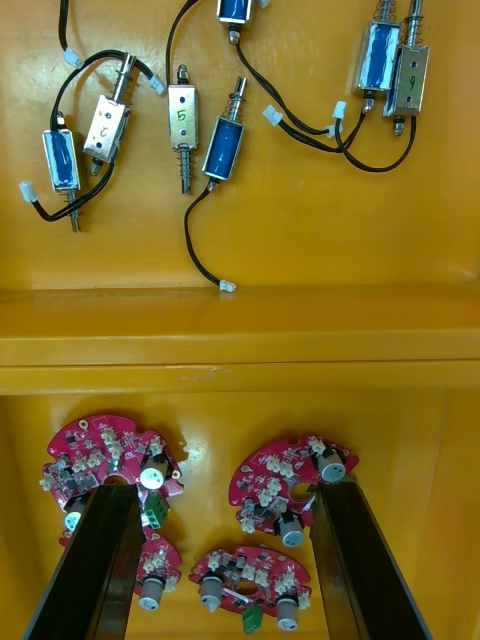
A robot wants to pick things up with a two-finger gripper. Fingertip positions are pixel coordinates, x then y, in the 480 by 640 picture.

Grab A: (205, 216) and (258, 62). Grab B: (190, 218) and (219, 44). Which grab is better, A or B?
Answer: A

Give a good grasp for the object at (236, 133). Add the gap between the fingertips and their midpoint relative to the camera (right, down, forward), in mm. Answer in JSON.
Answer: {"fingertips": [[196, 216], [257, 58]], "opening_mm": 86, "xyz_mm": [-3, -90, 210]}

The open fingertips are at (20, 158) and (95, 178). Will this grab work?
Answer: Yes

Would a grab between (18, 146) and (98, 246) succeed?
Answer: Yes

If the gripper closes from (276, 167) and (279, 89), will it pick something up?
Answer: Yes

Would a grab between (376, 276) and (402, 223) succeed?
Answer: No

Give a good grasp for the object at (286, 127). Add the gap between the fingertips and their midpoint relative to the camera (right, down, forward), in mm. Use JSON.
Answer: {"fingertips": [[322, 192], [345, 74]], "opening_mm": 58, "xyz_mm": [54, -92, 205]}

